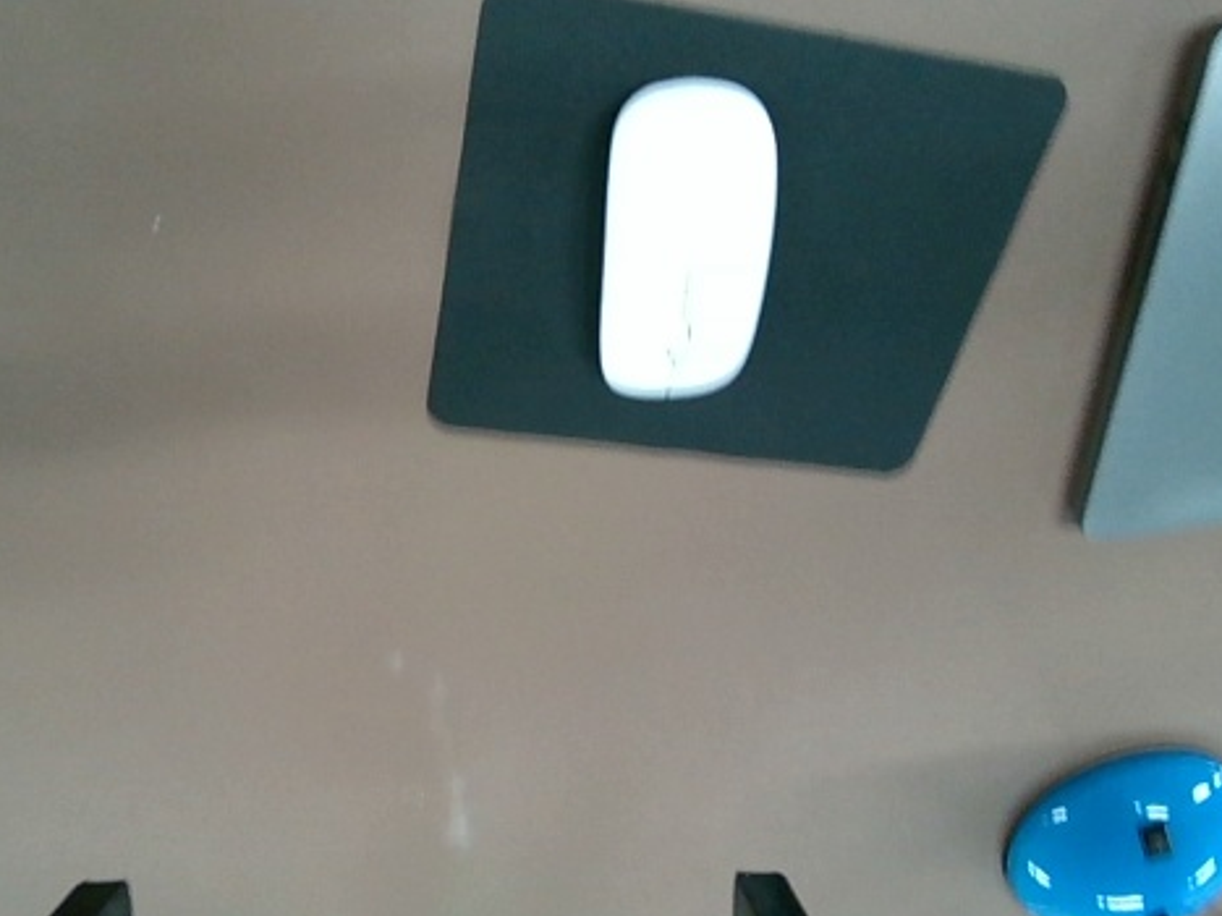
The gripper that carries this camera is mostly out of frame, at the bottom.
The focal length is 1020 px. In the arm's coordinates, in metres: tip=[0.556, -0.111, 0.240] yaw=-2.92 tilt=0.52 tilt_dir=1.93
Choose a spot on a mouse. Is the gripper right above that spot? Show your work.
Mouse: pixel (694, 147)
Going straight down, the gripper lands at: (415, 296)
Offset right in the image ≈ 0.094 m
Offset up in the image ≈ 0.055 m
Image right, in the arm's axes = (cos(yaw), sin(yaw)) = (cos(-2.92), sin(-2.92)) = (-0.976, -0.220)
Image up, in the arm's axes = (-sin(yaw), cos(yaw)) = (0.220, -0.976)
Move = offset right × image right + offset up × image up = 0.094 × (-0.976, -0.220) + 0.055 × (0.220, -0.976) = (-0.080, -0.074) m
New position = tip + move = (0.556, -0.111) + (-0.080, -0.074) = (0.476, -0.185) m
Length of the move = √((-0.080)² + (-0.074)²) = 0.109 m
Lined up (within 0.02 m)? 0.109 ≥ 0.02, so no
